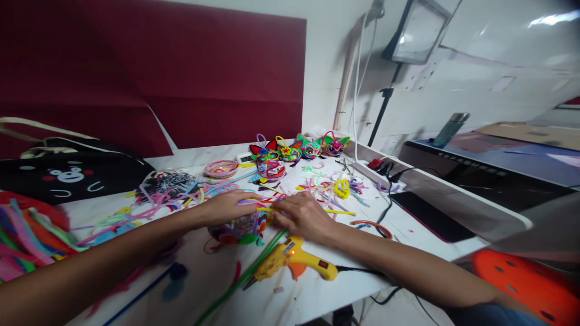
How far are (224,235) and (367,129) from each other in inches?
33.47

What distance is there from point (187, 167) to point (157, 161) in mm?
98

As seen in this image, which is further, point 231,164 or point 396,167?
point 231,164

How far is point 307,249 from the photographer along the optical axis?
27.8 cm

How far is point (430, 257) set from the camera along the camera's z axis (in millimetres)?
211

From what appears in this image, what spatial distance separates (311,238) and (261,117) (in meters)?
0.530

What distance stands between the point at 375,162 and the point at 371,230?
0.270m

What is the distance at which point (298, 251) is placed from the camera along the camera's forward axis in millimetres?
257

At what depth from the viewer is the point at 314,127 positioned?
67.3 cm

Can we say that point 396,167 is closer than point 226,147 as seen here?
Yes

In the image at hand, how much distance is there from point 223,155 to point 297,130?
349 millimetres

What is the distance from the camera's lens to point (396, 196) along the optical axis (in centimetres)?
41.7

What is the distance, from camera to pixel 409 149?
3.089 feet

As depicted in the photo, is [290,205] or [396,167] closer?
[290,205]

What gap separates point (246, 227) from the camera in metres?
0.248

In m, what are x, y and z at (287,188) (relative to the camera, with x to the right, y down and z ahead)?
(-0.025, 0.098, 0.449)

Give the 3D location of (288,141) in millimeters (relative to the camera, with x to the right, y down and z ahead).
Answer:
(-28, -136, 622)

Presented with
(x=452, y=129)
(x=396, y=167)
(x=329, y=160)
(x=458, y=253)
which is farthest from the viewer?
(x=452, y=129)

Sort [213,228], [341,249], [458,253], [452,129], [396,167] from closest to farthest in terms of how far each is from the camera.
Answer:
[341,249], [213,228], [458,253], [396,167], [452,129]

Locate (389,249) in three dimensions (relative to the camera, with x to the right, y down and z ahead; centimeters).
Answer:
(14.0, 16.5, 20.8)

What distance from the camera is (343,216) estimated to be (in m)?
0.346

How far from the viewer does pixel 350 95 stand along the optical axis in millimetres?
600

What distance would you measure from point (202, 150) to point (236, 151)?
12.5 cm
